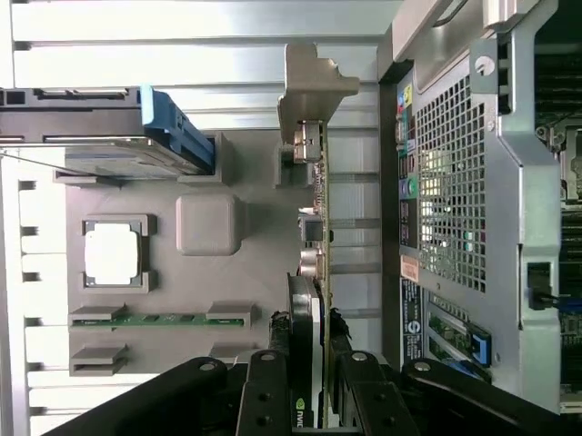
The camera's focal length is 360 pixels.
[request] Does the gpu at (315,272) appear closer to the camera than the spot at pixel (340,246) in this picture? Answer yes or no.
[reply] yes
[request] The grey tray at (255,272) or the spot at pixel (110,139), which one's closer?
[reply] spot at pixel (110,139)
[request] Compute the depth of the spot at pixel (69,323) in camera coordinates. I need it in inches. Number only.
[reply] 11
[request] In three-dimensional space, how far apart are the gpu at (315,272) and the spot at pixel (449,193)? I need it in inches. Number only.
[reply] 4
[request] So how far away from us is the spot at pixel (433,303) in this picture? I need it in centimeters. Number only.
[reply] 28
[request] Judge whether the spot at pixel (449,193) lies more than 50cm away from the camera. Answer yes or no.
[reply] no
